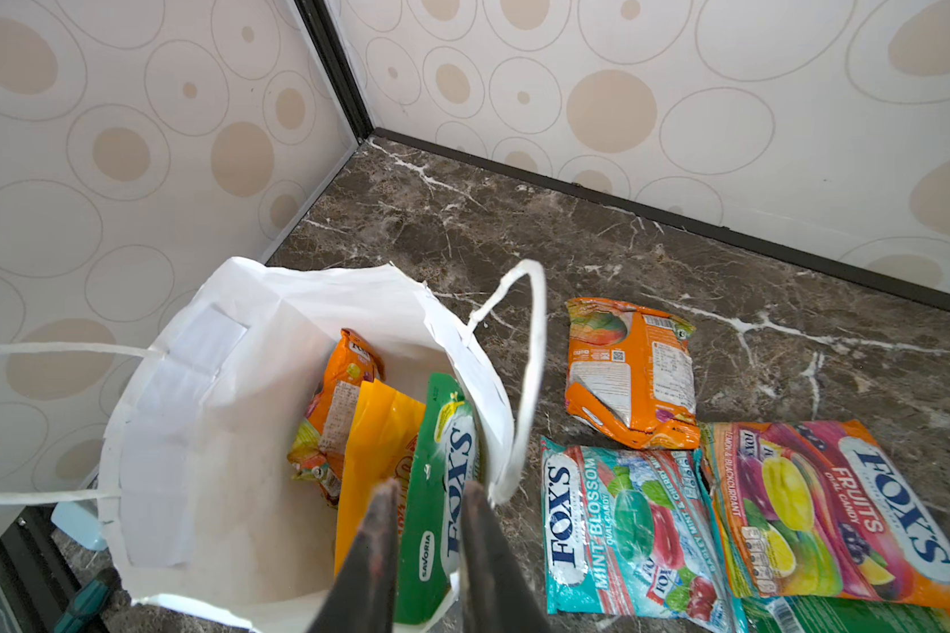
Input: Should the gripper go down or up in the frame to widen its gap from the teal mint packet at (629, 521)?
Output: Up
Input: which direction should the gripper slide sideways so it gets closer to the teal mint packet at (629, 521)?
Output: Right
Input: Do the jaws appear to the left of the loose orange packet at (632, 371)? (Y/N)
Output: Y
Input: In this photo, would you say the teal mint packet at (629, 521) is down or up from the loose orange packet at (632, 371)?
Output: Down
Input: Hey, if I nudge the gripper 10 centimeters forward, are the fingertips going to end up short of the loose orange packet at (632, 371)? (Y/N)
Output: Y
